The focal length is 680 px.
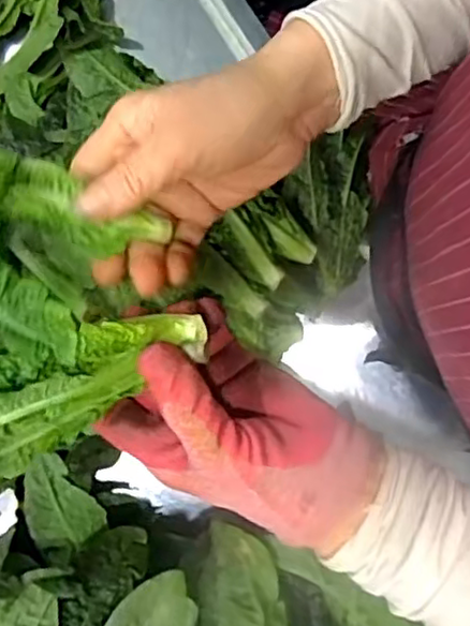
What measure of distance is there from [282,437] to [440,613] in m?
0.105

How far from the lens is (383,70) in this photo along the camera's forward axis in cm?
34.0

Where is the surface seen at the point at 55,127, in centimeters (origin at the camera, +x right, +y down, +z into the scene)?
(-12.5, -12.9, 45.3)

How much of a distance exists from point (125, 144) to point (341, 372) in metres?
0.285

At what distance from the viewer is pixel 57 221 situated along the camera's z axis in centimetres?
32.7

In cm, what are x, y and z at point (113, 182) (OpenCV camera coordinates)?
(-5.9, -6.3, 32.0)

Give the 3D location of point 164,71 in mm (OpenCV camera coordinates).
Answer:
(-60, -205, 554)

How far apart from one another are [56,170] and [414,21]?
196mm

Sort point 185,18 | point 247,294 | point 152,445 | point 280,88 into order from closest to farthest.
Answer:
point 280,88 → point 152,445 → point 247,294 → point 185,18

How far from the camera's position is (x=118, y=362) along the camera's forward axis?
310 mm

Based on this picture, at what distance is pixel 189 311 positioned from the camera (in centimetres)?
33.9

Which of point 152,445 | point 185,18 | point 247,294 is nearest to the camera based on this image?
point 152,445

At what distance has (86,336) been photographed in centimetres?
30.0

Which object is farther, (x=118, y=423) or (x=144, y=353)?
(x=118, y=423)

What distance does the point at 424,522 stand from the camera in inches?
13.65

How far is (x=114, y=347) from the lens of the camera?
0.308m

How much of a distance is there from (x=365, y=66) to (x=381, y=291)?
21.1cm

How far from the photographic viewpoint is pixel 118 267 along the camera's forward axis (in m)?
0.339

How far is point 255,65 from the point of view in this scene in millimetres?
309

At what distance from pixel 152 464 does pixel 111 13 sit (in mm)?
391

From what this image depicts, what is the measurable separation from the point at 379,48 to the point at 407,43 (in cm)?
1.7

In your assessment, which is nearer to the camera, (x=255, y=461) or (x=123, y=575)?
(x=255, y=461)

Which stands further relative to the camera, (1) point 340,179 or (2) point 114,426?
(1) point 340,179
